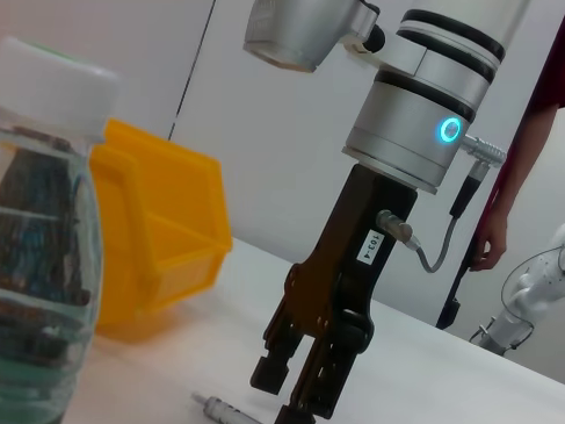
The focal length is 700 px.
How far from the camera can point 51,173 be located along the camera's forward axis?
18.4 centimetres

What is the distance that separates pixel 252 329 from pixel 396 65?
0.942 ft

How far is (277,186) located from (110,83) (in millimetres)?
700

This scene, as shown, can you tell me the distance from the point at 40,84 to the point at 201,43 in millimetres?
737

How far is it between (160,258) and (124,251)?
0.368 ft

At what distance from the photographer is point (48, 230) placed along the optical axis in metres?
0.18

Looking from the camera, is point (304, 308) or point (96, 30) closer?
point (304, 308)

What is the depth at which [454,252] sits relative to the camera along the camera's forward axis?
0.84m

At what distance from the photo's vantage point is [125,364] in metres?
0.44

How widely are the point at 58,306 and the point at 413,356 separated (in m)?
0.52

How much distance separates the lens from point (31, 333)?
183mm

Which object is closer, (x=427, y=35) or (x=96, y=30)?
(x=427, y=35)

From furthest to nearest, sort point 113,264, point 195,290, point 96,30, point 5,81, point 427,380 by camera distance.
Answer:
point 96,30 → point 427,380 → point 195,290 → point 113,264 → point 5,81

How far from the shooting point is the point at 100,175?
0.44 meters

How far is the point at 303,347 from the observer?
57.6cm

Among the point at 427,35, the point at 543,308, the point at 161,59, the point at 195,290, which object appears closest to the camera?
the point at 427,35

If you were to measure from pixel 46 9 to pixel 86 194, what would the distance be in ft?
1.55

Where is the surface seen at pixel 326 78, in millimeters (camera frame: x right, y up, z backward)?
(53, 162, -857)

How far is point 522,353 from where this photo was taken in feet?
7.65

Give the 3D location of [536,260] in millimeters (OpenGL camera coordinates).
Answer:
(690, -133, -1925)

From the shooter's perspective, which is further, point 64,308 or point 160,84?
point 160,84

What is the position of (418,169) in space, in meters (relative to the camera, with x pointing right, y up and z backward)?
(0.070, 0.022, -0.363)

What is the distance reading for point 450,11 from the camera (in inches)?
14.01
